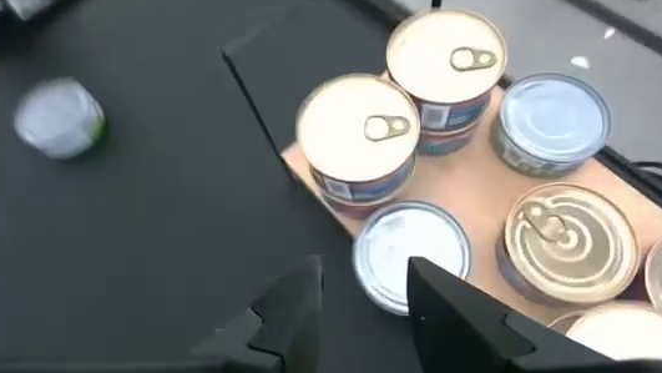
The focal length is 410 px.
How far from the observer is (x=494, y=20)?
154.9 centimetres

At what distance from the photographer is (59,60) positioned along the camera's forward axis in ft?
1.719

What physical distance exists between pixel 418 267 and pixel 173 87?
0.462 m

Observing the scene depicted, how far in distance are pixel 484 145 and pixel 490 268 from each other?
11.0 cm

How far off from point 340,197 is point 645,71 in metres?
1.551

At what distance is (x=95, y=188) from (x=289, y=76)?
250 mm

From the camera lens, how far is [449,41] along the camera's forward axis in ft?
1.015

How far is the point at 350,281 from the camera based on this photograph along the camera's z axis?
1.205 feet

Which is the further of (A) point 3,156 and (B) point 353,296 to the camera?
(A) point 3,156

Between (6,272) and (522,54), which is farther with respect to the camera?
(522,54)

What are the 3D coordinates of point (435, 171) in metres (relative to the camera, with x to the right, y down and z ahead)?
(0.091, -0.013, 0.352)

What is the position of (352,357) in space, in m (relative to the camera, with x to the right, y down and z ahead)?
(0.018, 0.147, 0.341)

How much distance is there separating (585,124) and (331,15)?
0.315 metres

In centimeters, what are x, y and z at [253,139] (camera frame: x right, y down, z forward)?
(-8.4, -5.1, 44.2)

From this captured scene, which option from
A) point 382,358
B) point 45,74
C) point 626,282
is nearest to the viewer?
point 626,282

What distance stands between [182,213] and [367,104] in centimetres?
23.4

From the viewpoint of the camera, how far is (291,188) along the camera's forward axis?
413 mm

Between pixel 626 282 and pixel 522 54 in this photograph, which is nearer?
pixel 626 282

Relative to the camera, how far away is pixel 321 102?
0.297m

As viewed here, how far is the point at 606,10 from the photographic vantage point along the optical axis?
1.497 m

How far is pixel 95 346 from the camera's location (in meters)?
0.368

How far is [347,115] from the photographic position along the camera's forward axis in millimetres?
291

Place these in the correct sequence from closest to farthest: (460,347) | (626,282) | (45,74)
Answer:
(460,347) < (626,282) < (45,74)
